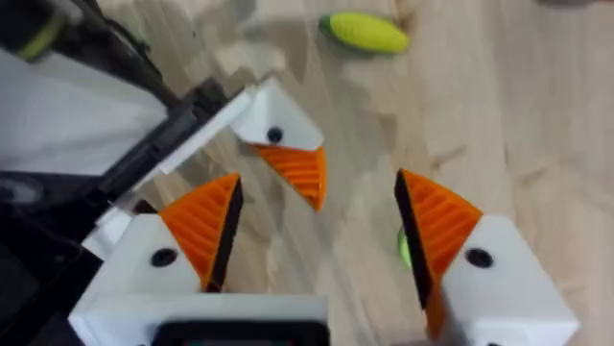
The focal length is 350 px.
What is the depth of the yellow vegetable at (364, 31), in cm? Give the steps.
Real size ~ 9.4 cm
Edge pixels: (319, 21), (409, 41)
Size in the image = sqrt((409 - 319)**2 + (41 - 21)**2) = 92 px
Distance = focal length * real size / size in the image = 350 * 9.4 / 92 = 35.8 cm
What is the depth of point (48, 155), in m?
0.159
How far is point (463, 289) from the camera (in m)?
0.110
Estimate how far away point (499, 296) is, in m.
0.106
